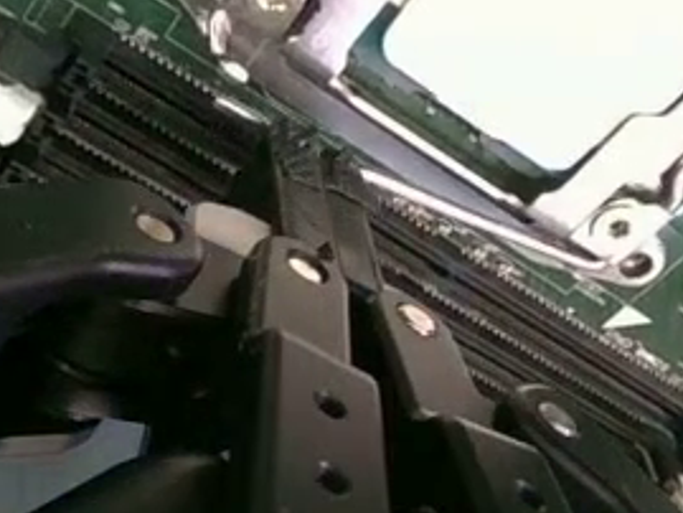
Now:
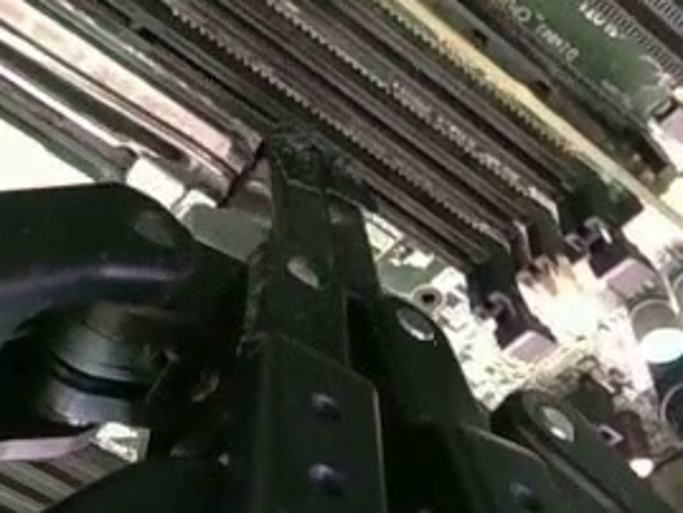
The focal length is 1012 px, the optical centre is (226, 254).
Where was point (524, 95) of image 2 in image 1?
out of view
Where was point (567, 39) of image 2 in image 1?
out of view
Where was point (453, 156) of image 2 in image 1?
out of view
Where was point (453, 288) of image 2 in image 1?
out of view
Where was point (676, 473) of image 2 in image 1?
out of view
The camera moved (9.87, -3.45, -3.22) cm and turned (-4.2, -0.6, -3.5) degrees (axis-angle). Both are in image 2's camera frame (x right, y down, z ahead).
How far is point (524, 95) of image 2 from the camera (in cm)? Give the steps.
In image 1: out of view, so can't triangulate
Estimated depth ≈ 15.4 cm
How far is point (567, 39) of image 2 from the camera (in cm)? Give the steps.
In image 1: out of view, so can't triangulate
Estimated depth ≈ 14.9 cm
